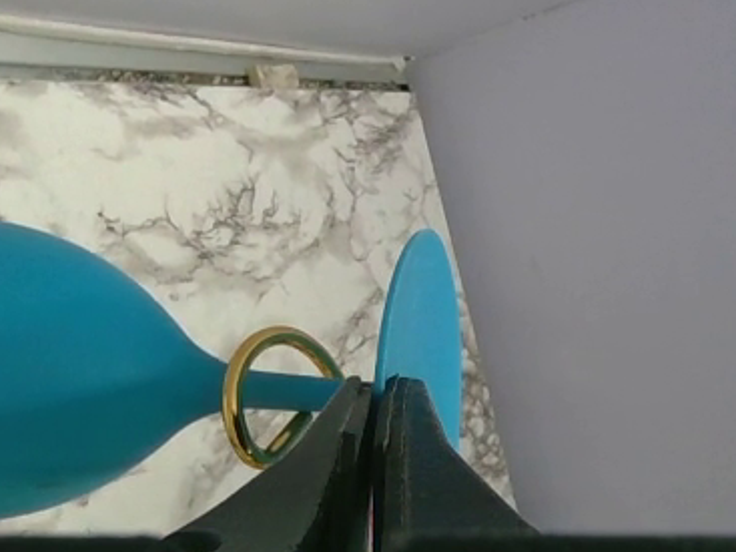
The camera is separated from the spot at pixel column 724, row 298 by 0.769 m.
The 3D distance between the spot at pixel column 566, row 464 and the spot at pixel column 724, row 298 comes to 0.263 m.
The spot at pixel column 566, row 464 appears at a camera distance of 0.888 m.
